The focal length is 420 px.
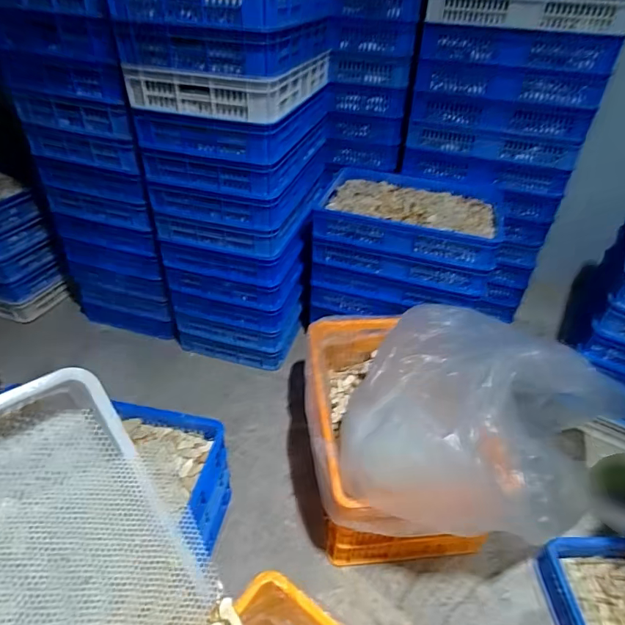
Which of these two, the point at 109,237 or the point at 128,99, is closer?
the point at 128,99

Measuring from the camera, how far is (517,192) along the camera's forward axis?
1.507 m

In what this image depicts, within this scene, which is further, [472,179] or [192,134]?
[472,179]

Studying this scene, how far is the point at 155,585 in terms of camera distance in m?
0.543

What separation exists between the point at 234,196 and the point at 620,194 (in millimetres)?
1630

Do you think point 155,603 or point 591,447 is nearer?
point 155,603

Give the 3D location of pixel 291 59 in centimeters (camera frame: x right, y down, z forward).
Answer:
(-5.2, -63.4, 105.6)

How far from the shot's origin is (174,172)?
46.99 inches

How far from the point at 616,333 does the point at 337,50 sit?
4.033 feet

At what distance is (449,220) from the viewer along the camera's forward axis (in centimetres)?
140.3

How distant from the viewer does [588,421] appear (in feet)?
4.456

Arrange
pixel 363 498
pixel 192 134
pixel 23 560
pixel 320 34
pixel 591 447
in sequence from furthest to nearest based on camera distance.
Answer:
pixel 591 447
pixel 320 34
pixel 192 134
pixel 363 498
pixel 23 560

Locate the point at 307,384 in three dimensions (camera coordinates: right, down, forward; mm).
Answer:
(-13, 190, 1121)

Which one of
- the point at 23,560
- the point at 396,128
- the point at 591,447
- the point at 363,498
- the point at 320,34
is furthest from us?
the point at 396,128

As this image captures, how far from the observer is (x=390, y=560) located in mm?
1065

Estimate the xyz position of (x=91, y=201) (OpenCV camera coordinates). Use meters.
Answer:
(-0.720, -0.362, 1.374)

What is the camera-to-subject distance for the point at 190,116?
1091mm

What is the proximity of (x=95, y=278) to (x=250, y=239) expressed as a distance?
0.716 m

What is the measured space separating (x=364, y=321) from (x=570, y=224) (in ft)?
4.017

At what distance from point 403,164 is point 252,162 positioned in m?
0.736

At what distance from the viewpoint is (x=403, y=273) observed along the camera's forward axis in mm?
1374

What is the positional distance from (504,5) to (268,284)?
1.072 m

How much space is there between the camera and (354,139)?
1.602 m
